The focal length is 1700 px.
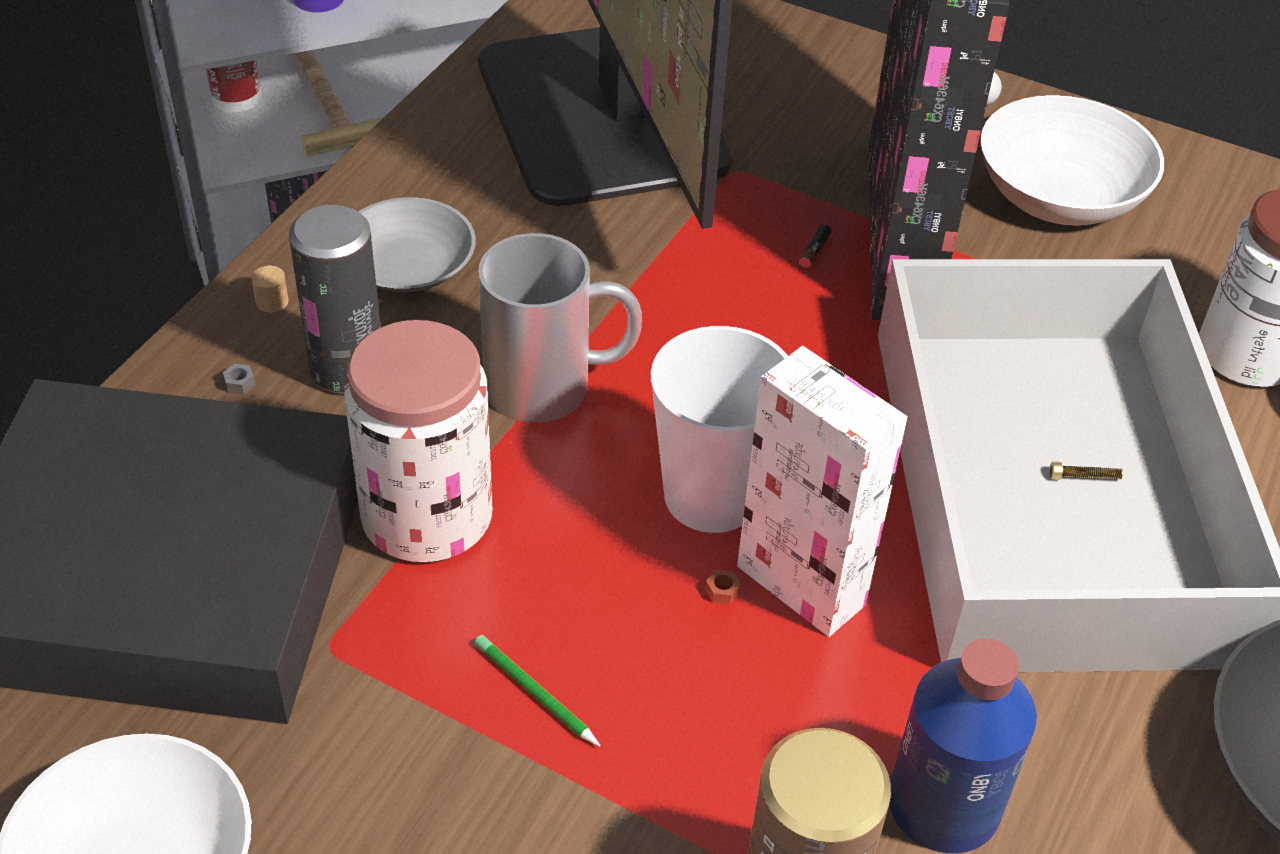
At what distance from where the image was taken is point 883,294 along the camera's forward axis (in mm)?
1247

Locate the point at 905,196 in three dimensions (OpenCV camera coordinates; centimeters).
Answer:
(18.4, -16.0, 117.9)

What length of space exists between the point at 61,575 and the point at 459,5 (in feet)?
3.951

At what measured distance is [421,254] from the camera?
4.243 ft

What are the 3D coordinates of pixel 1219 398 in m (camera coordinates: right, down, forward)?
(0.382, -0.019, 1.118)

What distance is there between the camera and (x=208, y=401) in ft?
3.642

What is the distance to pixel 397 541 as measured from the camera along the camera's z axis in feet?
3.536

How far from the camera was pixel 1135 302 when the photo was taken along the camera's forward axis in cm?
123.2

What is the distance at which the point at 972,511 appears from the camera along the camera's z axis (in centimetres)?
113.9

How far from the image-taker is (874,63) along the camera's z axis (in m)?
1.491

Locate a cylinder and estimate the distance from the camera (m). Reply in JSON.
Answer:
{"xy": [270, 288], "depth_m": 1.233}

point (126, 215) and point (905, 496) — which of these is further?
point (126, 215)

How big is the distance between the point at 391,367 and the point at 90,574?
0.712 ft

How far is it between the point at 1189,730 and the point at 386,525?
0.510 m

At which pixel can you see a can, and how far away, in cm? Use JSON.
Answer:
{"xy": [334, 288], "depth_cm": 111.8}

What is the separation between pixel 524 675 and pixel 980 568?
0.307 metres

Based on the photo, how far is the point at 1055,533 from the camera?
3.702ft

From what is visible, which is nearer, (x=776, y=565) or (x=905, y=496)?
(x=776, y=565)

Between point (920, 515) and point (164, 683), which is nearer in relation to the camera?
point (164, 683)
